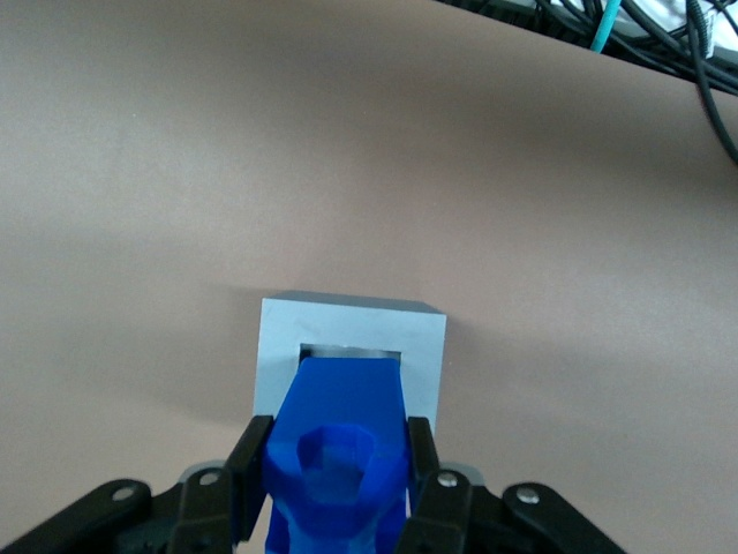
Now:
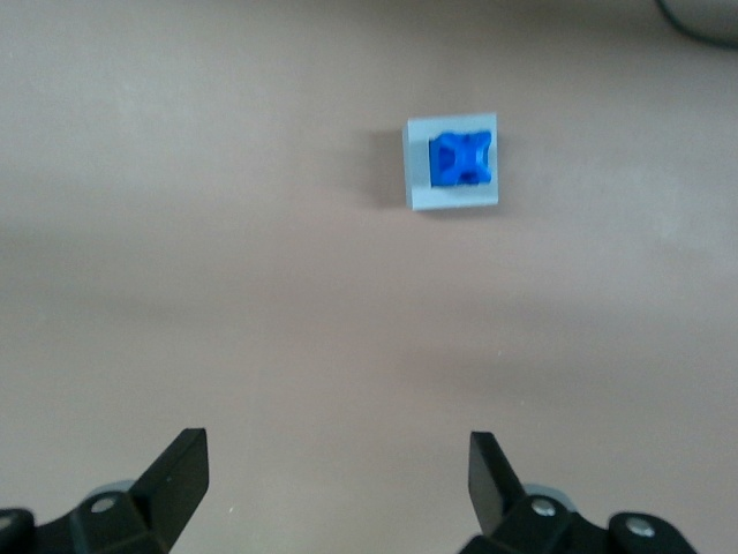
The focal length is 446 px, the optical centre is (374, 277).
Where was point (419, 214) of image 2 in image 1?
hidden
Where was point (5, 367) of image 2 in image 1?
out of view
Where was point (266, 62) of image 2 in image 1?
[39, 171]
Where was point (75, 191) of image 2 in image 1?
out of view
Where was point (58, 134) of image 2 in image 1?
out of view
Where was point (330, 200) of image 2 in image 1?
[129, 421]
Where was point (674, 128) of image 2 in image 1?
out of view
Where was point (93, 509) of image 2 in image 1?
on the gripper
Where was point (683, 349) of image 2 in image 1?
out of view
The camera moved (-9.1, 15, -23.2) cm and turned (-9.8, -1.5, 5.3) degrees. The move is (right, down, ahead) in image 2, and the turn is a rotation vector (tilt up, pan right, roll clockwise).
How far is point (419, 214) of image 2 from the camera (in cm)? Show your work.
Match in image 1: hidden, so can't triangulate
Depth by eye ≈ 54.1 cm
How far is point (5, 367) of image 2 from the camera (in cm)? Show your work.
Match in image 1: out of view, so can't triangulate
Depth by eye ≈ 55.7 cm
